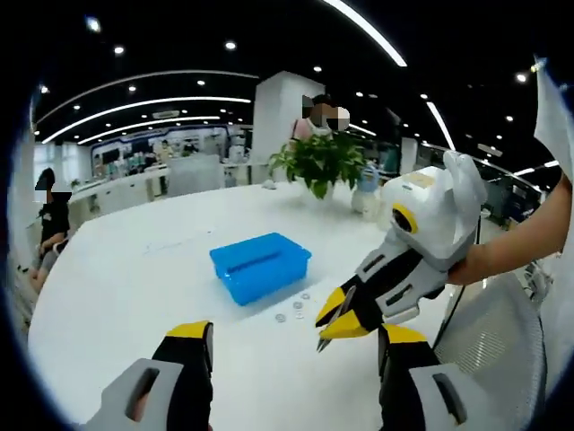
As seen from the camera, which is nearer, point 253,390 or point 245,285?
point 253,390

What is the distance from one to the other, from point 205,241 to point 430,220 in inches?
20.54

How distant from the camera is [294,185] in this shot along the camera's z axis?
1.239m

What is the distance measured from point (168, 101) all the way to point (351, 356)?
16.742 ft

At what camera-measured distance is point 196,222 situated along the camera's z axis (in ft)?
1.993

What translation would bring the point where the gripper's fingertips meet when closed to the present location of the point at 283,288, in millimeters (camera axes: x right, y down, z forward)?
(-28, 52, 237)

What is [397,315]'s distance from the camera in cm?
13.1

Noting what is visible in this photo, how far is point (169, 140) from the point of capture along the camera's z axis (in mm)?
3757

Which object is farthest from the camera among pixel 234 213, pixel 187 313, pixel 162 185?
pixel 162 185

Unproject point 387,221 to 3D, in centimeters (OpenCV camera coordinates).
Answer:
(33.1, -3.5, 63.2)

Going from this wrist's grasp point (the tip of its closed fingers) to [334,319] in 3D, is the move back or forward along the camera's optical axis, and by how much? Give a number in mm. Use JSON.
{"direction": "forward", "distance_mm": 57}

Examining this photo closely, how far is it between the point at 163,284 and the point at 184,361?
13.74 inches

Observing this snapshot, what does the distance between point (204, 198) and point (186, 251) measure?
509mm

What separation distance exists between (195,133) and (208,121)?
48.8 centimetres

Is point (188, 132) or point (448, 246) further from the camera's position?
point (188, 132)

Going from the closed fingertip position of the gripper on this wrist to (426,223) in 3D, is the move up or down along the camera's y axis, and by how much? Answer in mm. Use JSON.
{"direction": "up", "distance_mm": 64}

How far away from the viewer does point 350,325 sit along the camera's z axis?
15.2 centimetres

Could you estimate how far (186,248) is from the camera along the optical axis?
44.8cm

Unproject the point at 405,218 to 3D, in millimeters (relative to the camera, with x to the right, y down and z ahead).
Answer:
(80, -9, 122)

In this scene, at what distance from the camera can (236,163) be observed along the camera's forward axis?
2.938 metres

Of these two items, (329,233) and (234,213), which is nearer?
(329,233)

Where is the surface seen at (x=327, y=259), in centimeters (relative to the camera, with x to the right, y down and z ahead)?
(7.6, 7.0, 45.5)

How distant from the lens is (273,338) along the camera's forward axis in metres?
0.247

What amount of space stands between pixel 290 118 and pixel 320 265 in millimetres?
2829

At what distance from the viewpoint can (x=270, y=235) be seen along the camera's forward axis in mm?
440

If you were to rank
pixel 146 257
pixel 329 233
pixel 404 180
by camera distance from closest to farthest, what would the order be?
pixel 404 180 < pixel 146 257 < pixel 329 233

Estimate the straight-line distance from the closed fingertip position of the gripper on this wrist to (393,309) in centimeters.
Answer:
8.1
